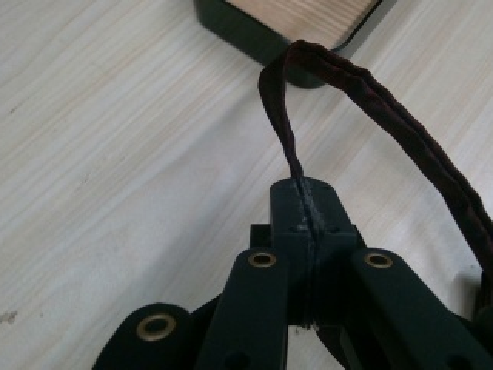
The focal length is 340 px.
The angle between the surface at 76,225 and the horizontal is 0°.
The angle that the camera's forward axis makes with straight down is 18°.
